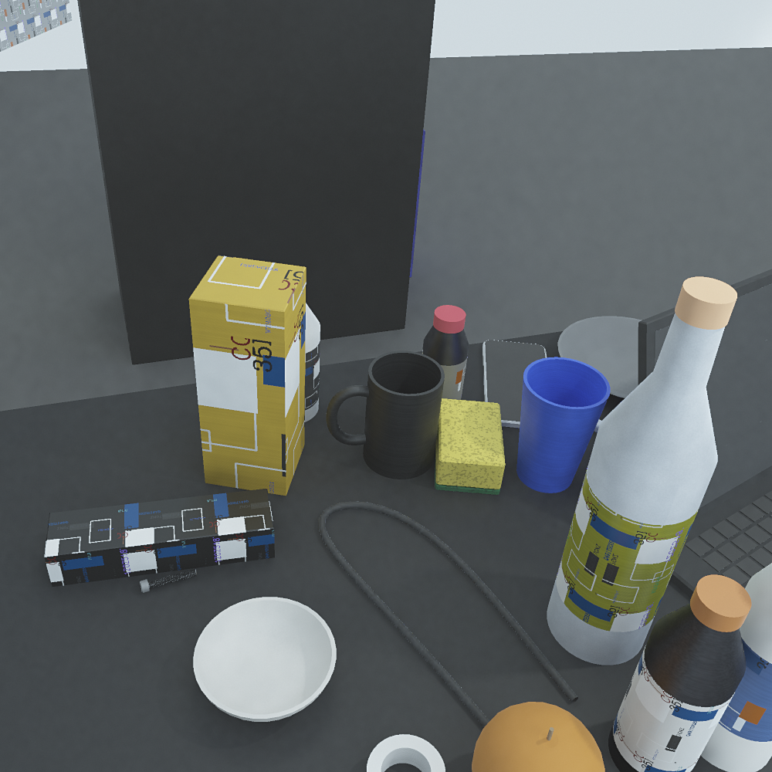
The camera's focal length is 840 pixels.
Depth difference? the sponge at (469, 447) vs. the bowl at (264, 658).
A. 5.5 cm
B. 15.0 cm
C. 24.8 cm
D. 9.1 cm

B

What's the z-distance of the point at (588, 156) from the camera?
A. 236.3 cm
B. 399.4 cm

B

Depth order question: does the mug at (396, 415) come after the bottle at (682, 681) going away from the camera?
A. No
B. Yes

B

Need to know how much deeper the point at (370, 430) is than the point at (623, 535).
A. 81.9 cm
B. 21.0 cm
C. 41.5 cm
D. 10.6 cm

B

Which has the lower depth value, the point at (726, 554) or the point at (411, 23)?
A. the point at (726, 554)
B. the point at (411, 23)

A

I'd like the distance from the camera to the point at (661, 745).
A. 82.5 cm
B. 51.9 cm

B

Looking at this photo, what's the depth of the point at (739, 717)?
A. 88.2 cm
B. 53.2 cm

B

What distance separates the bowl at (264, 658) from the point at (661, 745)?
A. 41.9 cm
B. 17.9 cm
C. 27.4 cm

C

